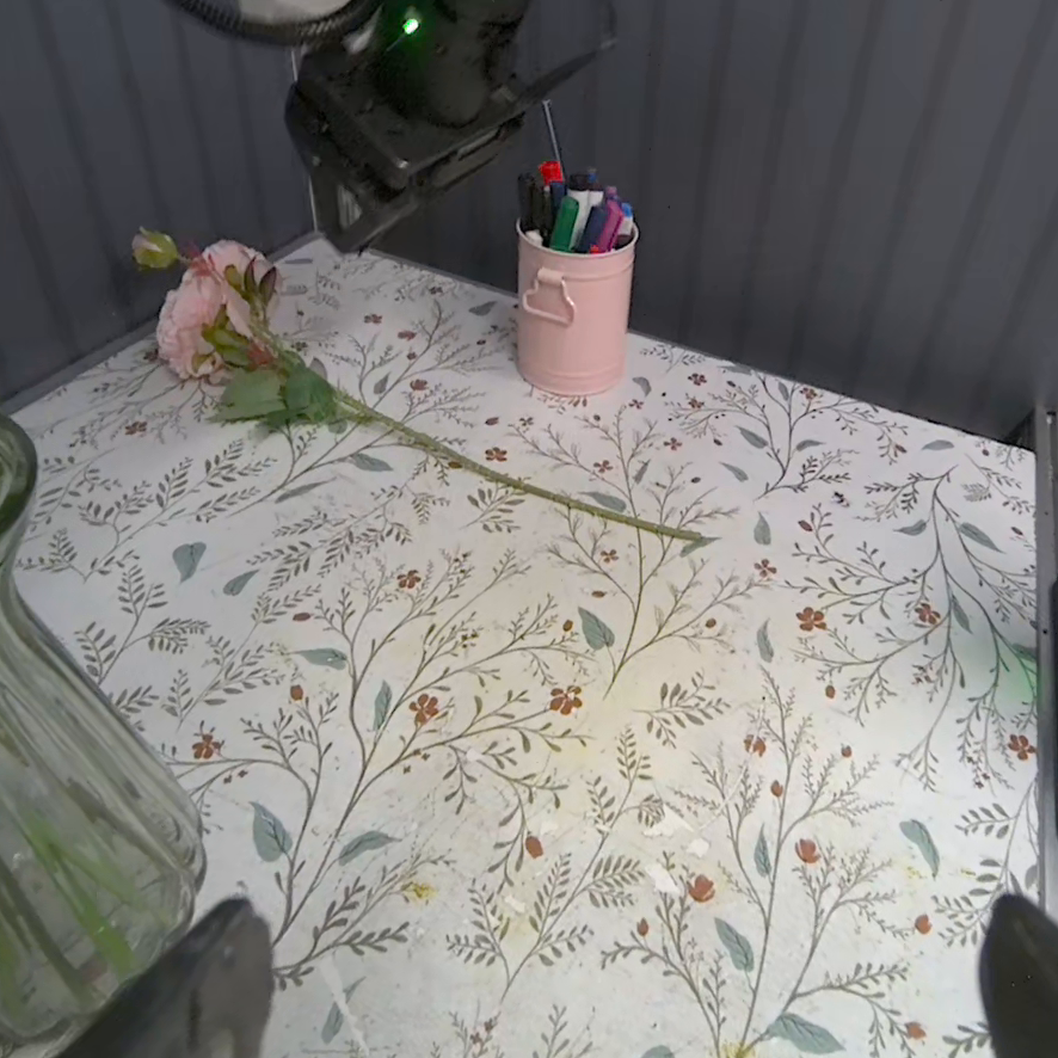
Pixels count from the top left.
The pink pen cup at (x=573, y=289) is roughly 8 centimetres across.
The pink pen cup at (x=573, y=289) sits 60 centimetres from the camera.
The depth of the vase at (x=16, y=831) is 25 centimetres.
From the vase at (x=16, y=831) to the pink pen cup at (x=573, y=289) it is 45 centimetres.
